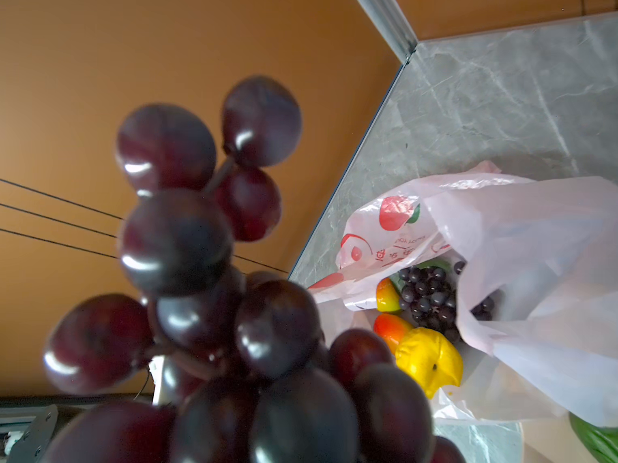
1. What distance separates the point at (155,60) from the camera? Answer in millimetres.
456 mm
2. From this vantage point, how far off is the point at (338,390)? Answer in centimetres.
6.6 cm
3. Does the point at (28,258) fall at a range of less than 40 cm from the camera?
no
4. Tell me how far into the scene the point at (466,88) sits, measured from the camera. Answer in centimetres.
48.1 cm
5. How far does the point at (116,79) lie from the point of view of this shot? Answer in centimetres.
44.3 cm
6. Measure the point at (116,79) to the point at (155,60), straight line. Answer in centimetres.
6.7 cm
